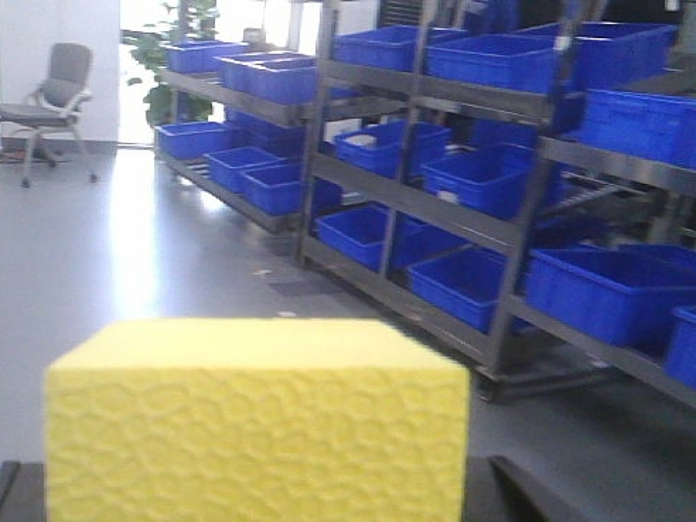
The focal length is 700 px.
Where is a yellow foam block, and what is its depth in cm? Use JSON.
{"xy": [255, 495], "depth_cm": 8.2}
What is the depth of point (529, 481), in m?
0.116
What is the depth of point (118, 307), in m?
2.840
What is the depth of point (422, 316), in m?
2.739
